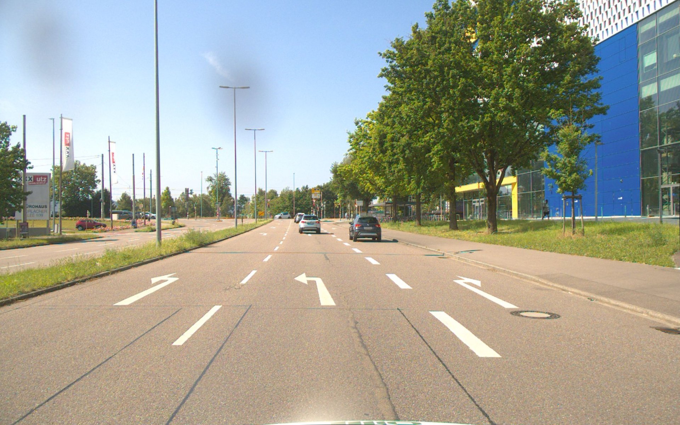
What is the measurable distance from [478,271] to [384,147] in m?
28.8

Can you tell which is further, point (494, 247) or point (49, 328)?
point (494, 247)

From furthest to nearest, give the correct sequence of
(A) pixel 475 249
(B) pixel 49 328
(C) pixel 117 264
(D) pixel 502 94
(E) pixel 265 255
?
1. (D) pixel 502 94
2. (A) pixel 475 249
3. (E) pixel 265 255
4. (C) pixel 117 264
5. (B) pixel 49 328

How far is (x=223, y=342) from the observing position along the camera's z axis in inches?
269

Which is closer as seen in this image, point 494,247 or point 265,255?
point 265,255

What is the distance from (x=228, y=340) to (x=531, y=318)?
4.60 meters

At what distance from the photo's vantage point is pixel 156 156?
22643 mm

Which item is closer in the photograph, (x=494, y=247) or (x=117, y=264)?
(x=117, y=264)

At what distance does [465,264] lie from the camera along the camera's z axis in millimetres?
18446

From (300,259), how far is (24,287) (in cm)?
945

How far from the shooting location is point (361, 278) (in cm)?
1370

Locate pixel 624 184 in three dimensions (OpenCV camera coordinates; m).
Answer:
(23.74, -2.01, 48.68)

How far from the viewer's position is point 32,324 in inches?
305

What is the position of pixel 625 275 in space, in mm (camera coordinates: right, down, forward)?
(6382, 1449, 13021)

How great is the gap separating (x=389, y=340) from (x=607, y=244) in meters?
15.6

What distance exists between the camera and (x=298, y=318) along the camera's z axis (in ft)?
27.2

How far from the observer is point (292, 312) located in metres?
8.75

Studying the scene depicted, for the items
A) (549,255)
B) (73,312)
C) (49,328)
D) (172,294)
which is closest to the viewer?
(49,328)

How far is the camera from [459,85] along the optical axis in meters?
30.6

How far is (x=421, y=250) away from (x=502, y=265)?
8533mm

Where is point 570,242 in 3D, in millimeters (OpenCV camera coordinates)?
(8603, 1212, 21851)

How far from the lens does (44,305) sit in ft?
31.0

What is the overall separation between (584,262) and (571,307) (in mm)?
6920
